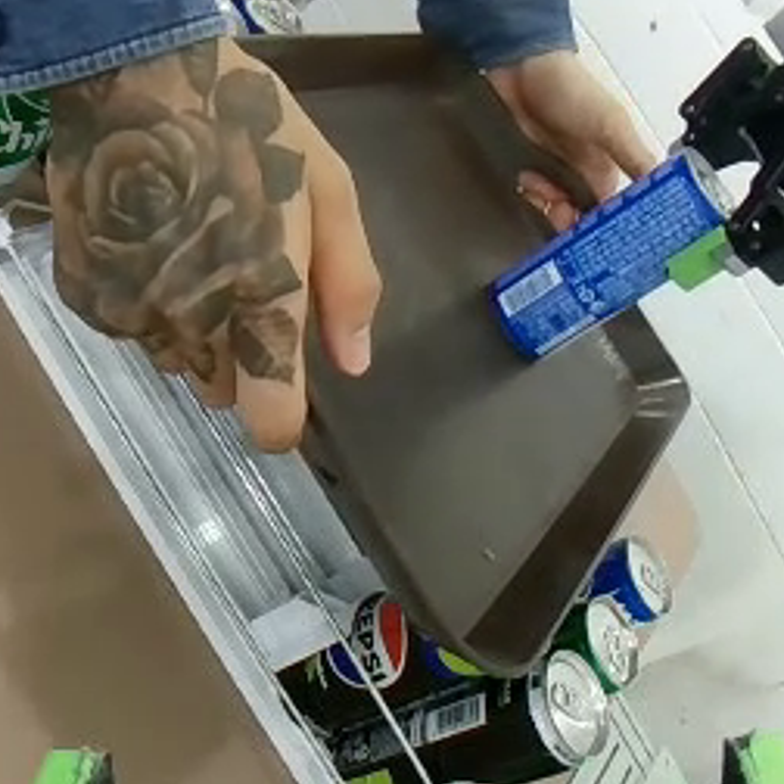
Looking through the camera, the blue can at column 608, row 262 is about 0.54 m away.
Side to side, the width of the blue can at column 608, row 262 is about 0.05 m.
